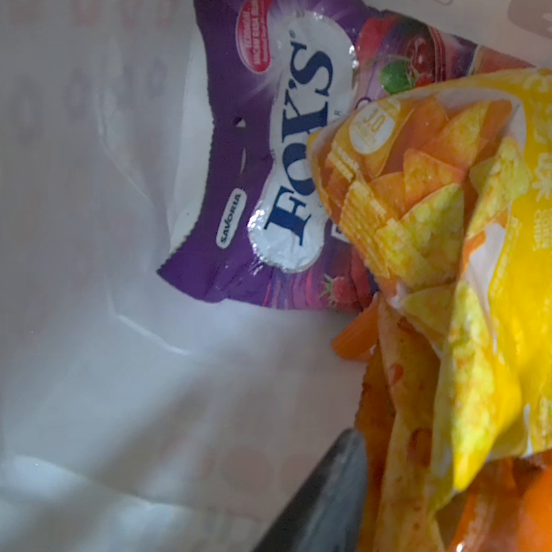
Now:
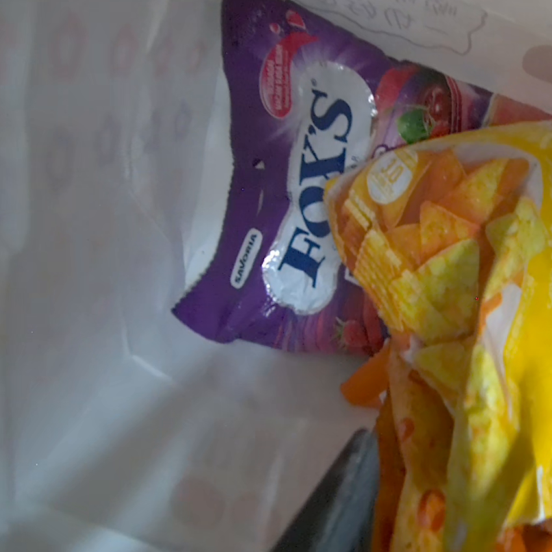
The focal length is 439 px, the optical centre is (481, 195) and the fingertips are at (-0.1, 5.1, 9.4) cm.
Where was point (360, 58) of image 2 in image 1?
[339, 7]
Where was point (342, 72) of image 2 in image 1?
[321, 22]
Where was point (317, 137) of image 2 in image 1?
[298, 91]
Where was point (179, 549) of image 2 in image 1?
[167, 501]
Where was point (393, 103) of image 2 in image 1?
[375, 54]
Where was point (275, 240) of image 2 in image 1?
[260, 199]
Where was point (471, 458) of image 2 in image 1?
[456, 388]
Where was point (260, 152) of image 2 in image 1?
[241, 109]
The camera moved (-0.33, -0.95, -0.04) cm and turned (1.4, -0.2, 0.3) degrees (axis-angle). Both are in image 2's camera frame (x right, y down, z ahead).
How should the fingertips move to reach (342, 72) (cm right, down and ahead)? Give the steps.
In image 1: (321, 22)
Lens distortion: small, but non-square pixels can throw off triangulation
Depth by eye ≈ 15.4 cm
Right of the camera ≈ -4.9 cm
Down from the camera ≈ -4.0 cm
From the fingertips = (right, down, depth) - fingertips = (-4.9, -4.0, 15.4) - (-0.1, 5.1, 9.4) = (-4.8, -9.1, 6.0) cm
If I closed now, would that point be between the fingertips? no
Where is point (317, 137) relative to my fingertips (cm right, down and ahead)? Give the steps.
In image 1: (298, 91)
Lens distortion: small, but non-square pixels can throw off triangulation
Depth by eye ≈ 15.9 cm
Right of the camera = (x - centre x) * depth / focal length = (317 - 481) * 15.9 / 439 = -5.9 cm
Down from the camera = (y - centre y) * depth / focal length = (137 - 195) * 15.9 / 439 = -2.1 cm
From the fingertips = (right, down, depth) - fingertips = (-5.9, -2.1, 15.9) - (-0.1, 5.1, 9.4) = (-5.8, -7.2, 6.5) cm
If I closed now, would that point be between the fingertips? no
